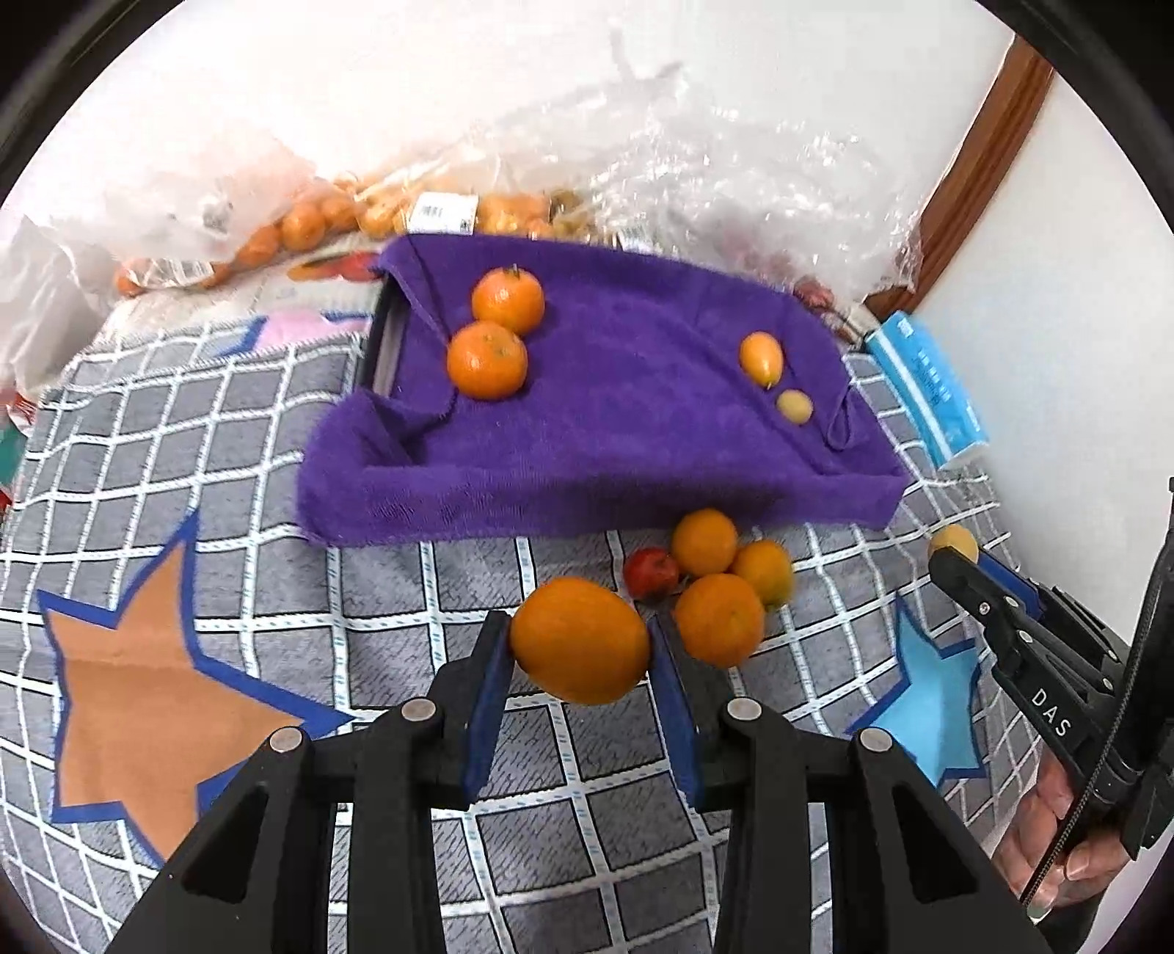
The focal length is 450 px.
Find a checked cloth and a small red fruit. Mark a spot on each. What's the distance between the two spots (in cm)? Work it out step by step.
Checked cloth: at (219, 456), depth ≈ 17.3 cm
Small red fruit: at (652, 573), depth ≈ 18.8 cm
Difference across the image ≈ 21.8 cm
Depth difference = 18.8 − 17.3 = 1.5 cm
Distance = √(difference across the image² + depth difference²) = √(21.8² + 1.5²) = 21.9 cm
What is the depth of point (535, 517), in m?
0.187
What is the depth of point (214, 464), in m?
0.170
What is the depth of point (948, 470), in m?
0.340
